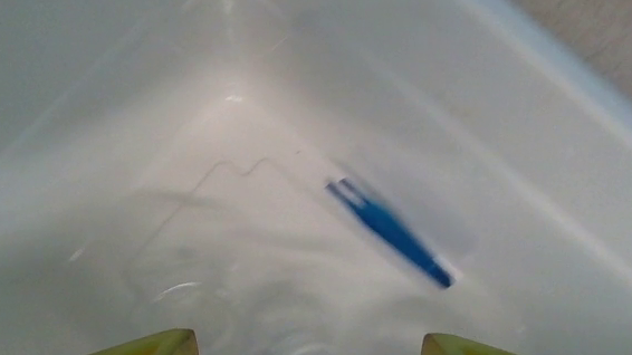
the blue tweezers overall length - 10 cm.
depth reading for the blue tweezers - 29 cm.
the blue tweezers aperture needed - 2 cm.
